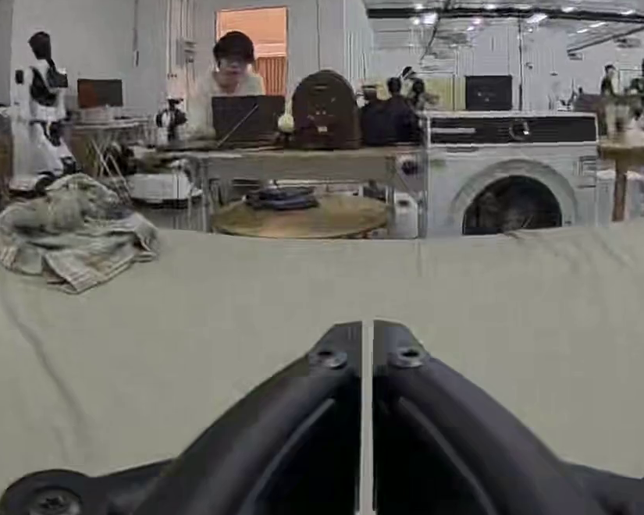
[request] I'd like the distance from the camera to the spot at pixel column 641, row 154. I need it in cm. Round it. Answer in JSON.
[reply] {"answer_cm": 120}
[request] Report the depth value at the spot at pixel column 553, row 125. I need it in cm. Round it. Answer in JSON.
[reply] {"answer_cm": 125}
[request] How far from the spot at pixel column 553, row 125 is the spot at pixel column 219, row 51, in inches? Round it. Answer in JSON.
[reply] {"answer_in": 64}
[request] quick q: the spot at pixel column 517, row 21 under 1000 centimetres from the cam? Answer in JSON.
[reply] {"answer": true}
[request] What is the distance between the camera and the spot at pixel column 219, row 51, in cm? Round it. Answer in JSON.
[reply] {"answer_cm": 204}
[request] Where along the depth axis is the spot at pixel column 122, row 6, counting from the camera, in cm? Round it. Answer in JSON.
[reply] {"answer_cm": 517}
